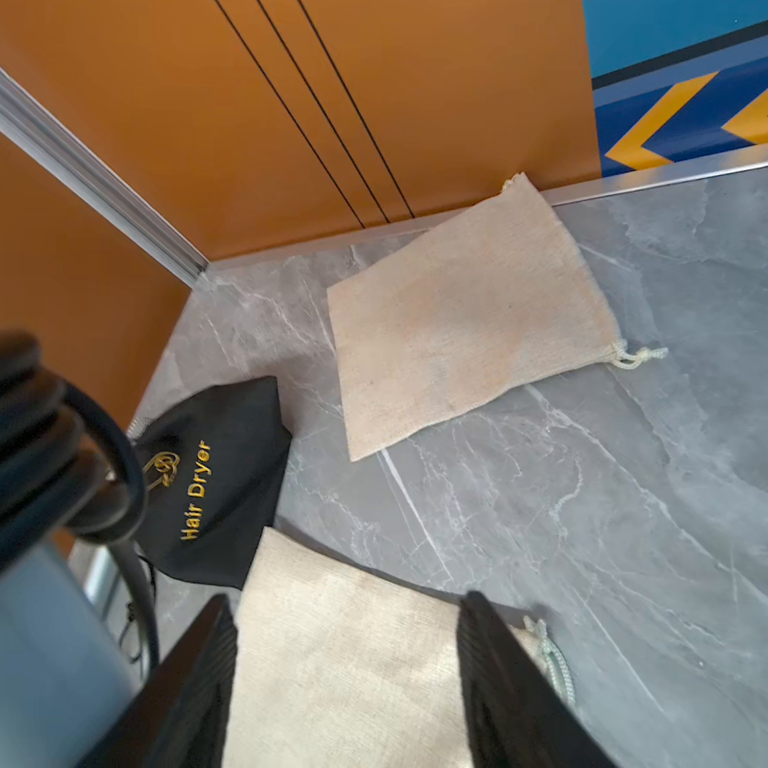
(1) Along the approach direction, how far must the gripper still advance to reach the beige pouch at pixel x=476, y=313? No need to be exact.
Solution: 32 centimetres
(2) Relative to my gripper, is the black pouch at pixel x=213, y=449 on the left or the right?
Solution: Left
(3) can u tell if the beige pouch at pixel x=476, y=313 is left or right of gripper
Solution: Right
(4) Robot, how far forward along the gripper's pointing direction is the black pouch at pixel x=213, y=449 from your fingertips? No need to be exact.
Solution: 26 centimetres
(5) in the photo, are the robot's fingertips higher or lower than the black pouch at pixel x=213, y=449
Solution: Lower
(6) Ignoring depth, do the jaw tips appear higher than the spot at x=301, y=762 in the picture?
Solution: Yes
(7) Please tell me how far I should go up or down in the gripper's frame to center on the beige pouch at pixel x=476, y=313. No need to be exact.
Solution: 5 centimetres down
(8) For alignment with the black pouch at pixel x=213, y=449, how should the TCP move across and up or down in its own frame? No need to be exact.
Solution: 12 centimetres left, 15 centimetres down
